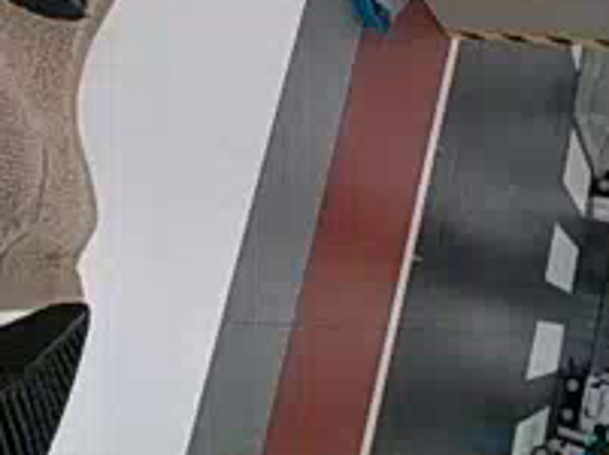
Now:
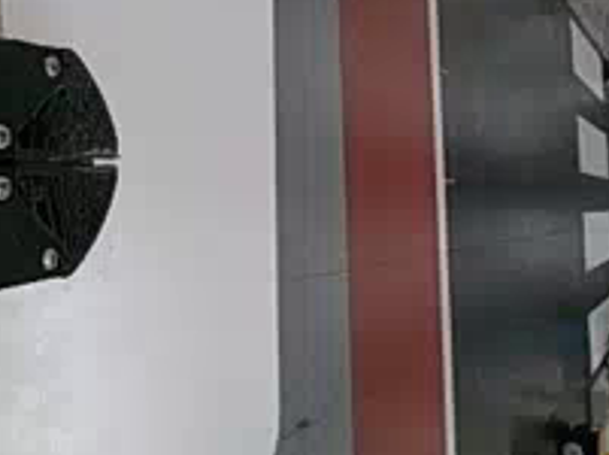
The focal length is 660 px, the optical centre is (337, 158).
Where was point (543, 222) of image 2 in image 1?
[496, 321]
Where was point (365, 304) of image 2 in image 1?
[300, 364]
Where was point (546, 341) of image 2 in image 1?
[470, 442]
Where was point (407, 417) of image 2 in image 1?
out of view
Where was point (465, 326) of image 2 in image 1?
[394, 408]
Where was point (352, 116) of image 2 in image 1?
[339, 171]
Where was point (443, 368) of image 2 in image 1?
[361, 448]
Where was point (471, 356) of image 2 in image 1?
[392, 441]
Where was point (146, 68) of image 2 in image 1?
[122, 103]
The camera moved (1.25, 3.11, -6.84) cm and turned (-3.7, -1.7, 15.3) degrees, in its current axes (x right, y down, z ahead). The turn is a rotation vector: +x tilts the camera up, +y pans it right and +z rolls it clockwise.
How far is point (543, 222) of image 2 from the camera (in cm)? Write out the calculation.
In image 1: (496, 321)
Lens distortion: small
Corrected for the turn = (496, 321) rotated by (3.7, 1.7, -15.3) degrees = (546, 228)
Disparity in y = 228 - 222 = 6 px, too small to triangulate
Depth: about 478.9 cm
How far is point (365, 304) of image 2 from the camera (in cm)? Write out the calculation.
In image 1: (300, 364)
Lens distortion: small
Corrected for the turn = (300, 364) rotated by (3.7, 1.7, -15.3) degrees = (369, 318)
Disparity in y = 318 - 304 = 14 px
Pixels from centre = 318 - 158 = 160 px
Depth = (focal length * move down - pixels from centre * move ahead) / disparity = (660 * 3.11 - 160 * (-6.84)) / 14 = (2052.6 - (-1094.4)) / 14 = 3147 / 14 = 224.8 cm
